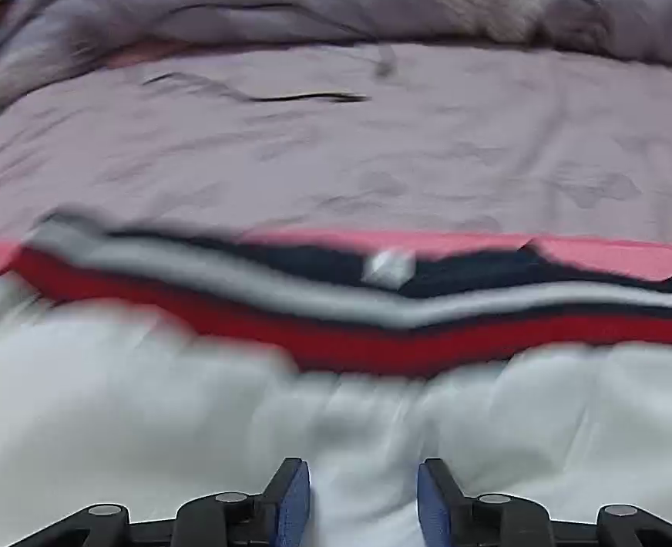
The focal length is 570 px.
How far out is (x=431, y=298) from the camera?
180 millimetres

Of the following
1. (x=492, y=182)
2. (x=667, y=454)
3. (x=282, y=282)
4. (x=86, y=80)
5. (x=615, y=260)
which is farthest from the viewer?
(x=86, y=80)

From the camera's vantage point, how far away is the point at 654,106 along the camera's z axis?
474 mm

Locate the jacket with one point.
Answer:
[122, 423]

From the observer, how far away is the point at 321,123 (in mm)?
486

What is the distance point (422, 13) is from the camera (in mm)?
662

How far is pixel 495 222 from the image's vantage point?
1.063ft

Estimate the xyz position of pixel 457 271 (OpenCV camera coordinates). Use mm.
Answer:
(40, -1, 188)

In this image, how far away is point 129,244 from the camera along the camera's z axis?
0.721 ft

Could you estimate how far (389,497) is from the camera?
0.131 meters

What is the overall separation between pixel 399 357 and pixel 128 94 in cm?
63.9

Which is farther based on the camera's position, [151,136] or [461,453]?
[151,136]

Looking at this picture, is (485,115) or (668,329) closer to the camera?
(668,329)

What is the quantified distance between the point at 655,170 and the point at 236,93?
1.372 feet

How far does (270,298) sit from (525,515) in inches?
4.98

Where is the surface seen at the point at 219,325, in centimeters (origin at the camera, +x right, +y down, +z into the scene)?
(-3.8, 1.7, 18.7)

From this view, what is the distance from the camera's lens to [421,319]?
180 mm

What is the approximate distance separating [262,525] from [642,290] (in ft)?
0.524
